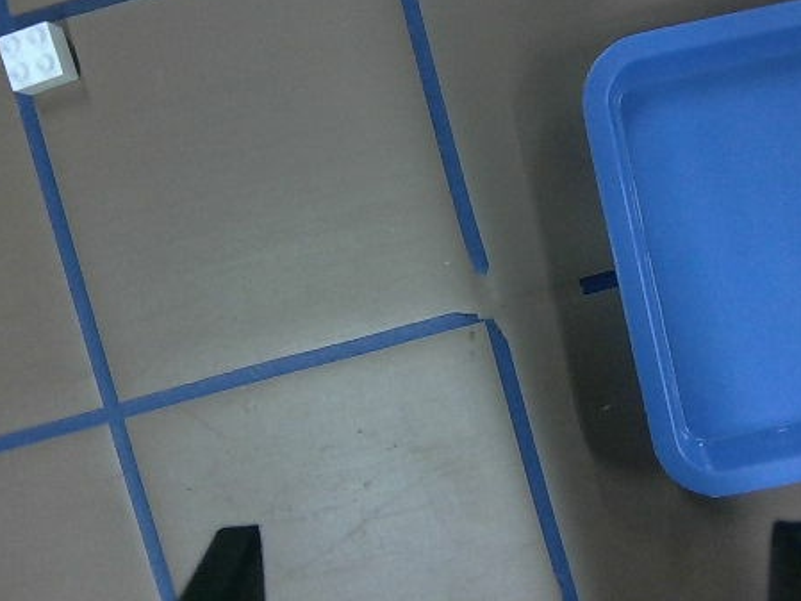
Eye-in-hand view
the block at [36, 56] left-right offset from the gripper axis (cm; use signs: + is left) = 26.0
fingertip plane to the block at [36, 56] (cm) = 33.7
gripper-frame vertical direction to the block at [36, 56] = up
